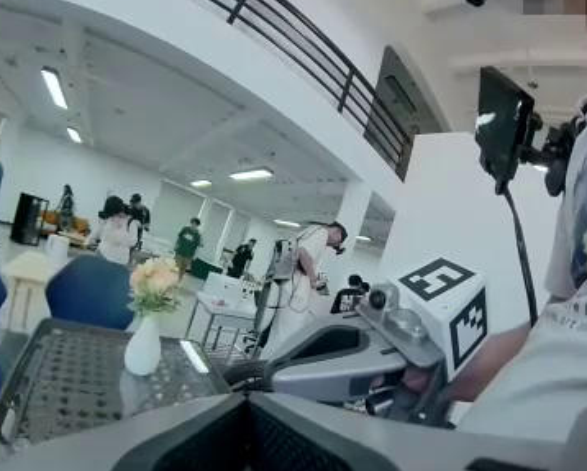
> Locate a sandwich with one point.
no sandwich in view
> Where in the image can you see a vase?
(143, 347)
